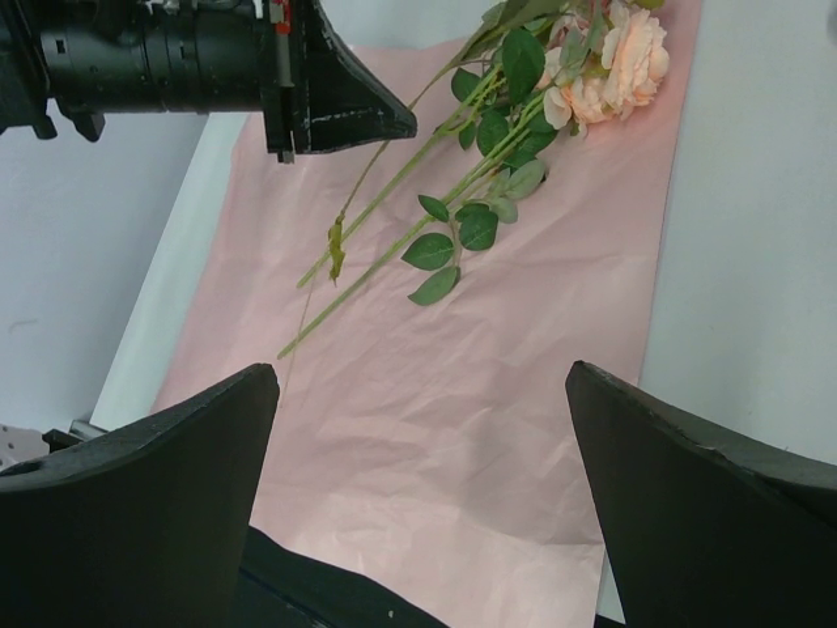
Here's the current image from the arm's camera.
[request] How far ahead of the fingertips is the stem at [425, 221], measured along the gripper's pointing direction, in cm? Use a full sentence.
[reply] The remaining forward travel before the fingers are even with the stem at [425, 221] is 27.2 cm.
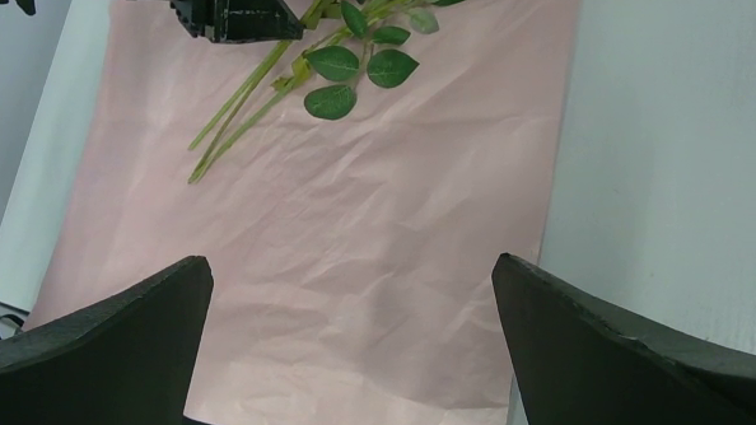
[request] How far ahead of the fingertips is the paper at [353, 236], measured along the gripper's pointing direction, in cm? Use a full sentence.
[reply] The remaining forward travel before the fingers are even with the paper at [353, 236] is 14.3 cm.
